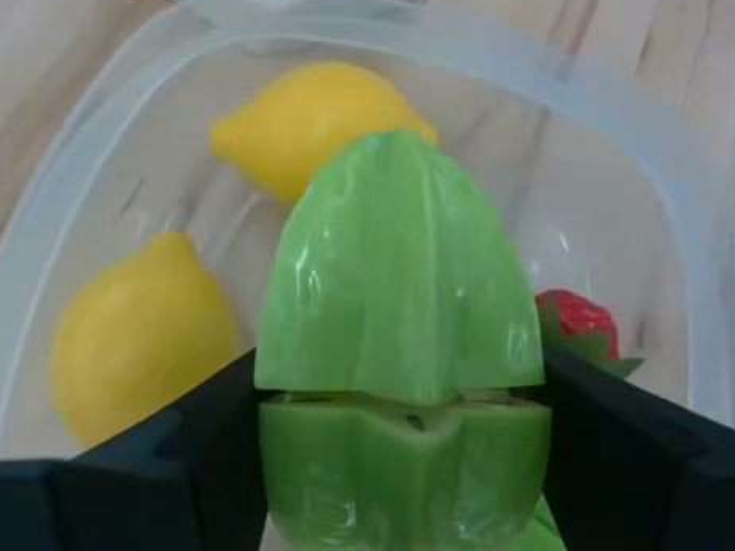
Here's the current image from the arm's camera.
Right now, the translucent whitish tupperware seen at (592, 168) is 126 millimeters from the gripper tips.
